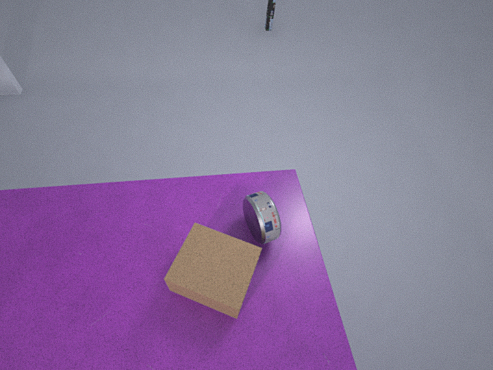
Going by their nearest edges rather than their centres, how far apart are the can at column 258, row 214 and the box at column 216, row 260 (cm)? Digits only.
2
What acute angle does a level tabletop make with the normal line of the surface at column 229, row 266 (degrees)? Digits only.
90
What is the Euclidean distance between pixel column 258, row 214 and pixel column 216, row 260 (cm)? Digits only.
9
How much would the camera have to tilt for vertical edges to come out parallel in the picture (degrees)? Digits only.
55
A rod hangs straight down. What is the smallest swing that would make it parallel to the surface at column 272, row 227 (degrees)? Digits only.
37
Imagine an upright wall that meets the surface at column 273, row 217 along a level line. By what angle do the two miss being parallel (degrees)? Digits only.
57
